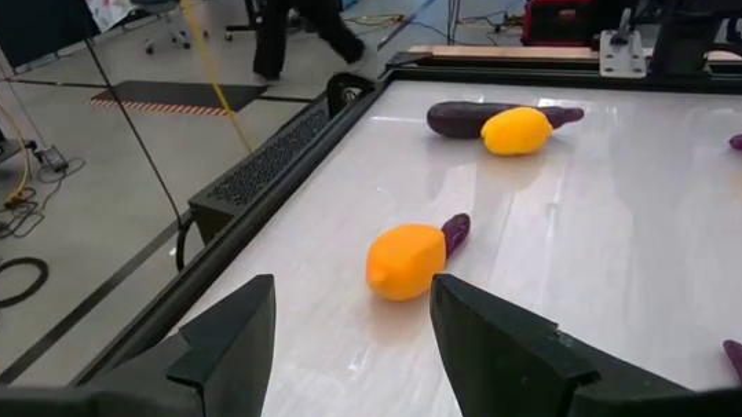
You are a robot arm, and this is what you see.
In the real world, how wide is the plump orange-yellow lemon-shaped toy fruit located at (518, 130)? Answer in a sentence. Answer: A gripper closing on the plump orange-yellow lemon-shaped toy fruit located at (518, 130) needs an opening of about 0.049 metres.
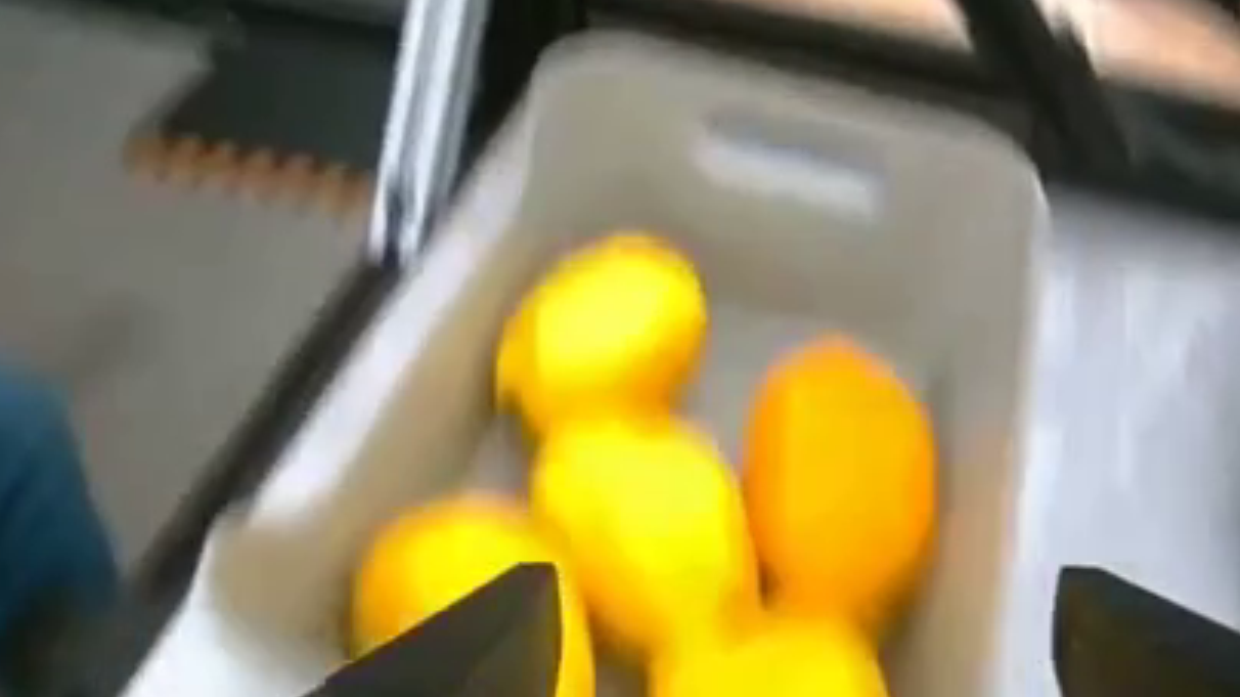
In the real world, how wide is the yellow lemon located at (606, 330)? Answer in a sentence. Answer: A gripper closing on the yellow lemon located at (606, 330) needs an opening of about 0.057 metres.
